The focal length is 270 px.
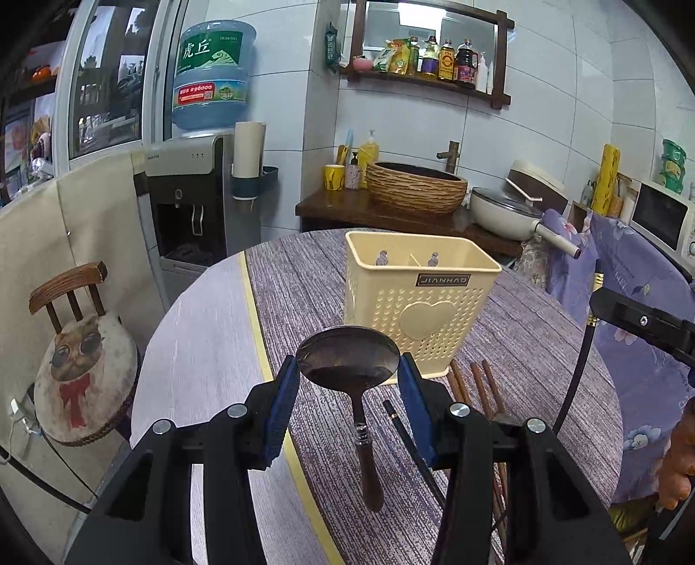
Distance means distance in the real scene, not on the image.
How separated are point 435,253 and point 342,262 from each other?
0.264 m

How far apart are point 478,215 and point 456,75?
626mm

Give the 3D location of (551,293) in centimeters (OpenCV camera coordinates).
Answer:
(68.7, 0.4, 71.3)

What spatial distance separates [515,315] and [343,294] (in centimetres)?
31.9

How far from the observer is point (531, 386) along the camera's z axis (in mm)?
287

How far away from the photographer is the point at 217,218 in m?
0.692

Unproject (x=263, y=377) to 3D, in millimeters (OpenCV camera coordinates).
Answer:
(-95, 96, 277)

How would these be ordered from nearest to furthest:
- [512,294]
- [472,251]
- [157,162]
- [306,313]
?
[472,251] < [306,313] < [512,294] < [157,162]

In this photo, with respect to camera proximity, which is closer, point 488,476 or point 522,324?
point 488,476

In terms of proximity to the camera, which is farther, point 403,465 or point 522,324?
point 522,324

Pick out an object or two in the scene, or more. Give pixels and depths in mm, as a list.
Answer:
- cream plastic utensil holder [419, 304]: 223 mm
- metal spoon [348, 359]: 113 mm
- purple-grey table [304, 278]: 454 mm

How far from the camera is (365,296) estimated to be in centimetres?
21.1

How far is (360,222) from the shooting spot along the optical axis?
0.828m

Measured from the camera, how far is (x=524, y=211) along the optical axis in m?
0.685

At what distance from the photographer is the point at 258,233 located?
0.968 meters

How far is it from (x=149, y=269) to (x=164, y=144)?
0.450m

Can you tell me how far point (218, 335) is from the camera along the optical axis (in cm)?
31.8

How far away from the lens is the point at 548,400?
264mm
